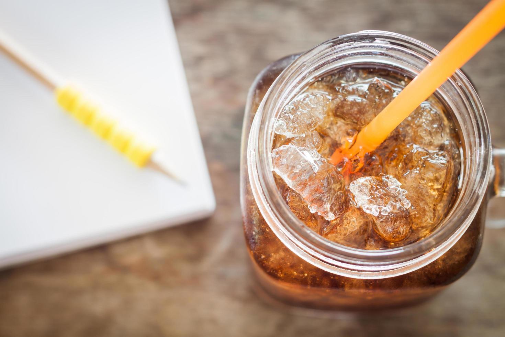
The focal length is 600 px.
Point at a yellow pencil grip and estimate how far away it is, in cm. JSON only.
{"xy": [103, 126], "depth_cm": 24.5}
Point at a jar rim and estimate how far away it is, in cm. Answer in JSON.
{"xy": [336, 250], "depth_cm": 16.3}
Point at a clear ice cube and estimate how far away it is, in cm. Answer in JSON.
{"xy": [312, 179], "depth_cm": 17.7}
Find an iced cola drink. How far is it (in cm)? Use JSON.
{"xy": [356, 190], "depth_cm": 17.7}
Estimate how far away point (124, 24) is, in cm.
25.3
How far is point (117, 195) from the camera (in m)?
0.251
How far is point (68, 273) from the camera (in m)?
0.259
